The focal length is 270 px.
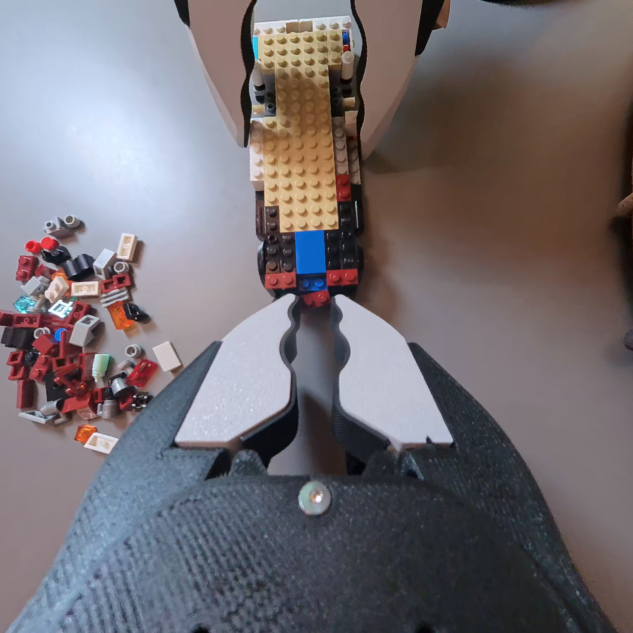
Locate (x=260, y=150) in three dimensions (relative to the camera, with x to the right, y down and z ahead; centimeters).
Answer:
(-3.2, -9.6, 15.3)

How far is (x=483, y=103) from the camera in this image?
0.570ft

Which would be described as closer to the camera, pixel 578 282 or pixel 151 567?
pixel 151 567

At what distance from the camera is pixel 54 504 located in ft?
0.482

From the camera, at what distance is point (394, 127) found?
6.85 inches

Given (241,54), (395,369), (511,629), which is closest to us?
(511,629)

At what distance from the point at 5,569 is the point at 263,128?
0.920 ft

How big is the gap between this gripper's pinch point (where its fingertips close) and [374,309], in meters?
0.038

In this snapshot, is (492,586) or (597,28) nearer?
(492,586)

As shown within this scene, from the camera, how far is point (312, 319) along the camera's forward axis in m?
0.158

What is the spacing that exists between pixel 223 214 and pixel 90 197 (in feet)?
0.293

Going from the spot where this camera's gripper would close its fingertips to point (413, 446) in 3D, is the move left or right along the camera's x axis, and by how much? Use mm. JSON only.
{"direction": "right", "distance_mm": 24}

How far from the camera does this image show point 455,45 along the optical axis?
0.181m

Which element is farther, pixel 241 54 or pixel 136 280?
pixel 136 280

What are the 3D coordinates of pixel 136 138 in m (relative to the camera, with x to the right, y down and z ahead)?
(-0.121, -0.120, 0.179)

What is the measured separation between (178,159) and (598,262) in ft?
0.879

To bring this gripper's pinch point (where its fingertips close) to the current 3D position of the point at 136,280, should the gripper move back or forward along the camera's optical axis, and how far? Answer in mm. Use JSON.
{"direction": "forward", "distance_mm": 20}

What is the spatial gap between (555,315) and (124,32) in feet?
1.131

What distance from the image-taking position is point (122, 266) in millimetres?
164

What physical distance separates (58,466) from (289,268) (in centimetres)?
17.1

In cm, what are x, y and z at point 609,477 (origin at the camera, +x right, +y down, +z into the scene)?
(15.4, 8.5, 14.0)

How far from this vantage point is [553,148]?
16.8cm

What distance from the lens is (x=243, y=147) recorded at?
162 mm

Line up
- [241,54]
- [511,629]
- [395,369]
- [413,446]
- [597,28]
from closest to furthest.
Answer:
[511,629], [413,446], [395,369], [241,54], [597,28]

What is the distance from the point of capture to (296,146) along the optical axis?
151 millimetres

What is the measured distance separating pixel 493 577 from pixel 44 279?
23.6cm

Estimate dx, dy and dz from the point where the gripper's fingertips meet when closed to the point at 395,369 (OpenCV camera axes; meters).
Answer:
(0.026, 0.026, -0.060)
